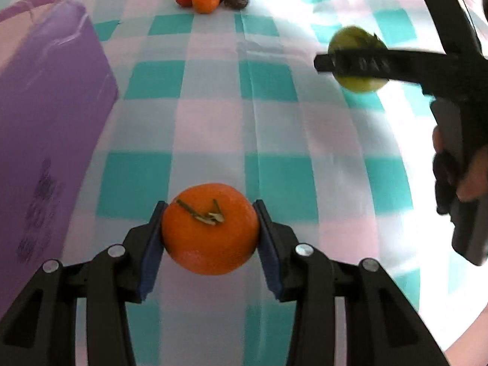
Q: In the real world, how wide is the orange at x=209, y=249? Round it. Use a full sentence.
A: Edge to edge, the orange at x=209, y=249 spans 4 centimetres.
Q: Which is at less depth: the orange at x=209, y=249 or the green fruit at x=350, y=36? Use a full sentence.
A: Between the orange at x=209, y=249 and the green fruit at x=350, y=36, the one more in the foreground is the orange.
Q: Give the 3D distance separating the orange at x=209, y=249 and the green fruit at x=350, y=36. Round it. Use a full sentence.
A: From the orange at x=209, y=249 to the green fruit at x=350, y=36 it is 19 centimetres.
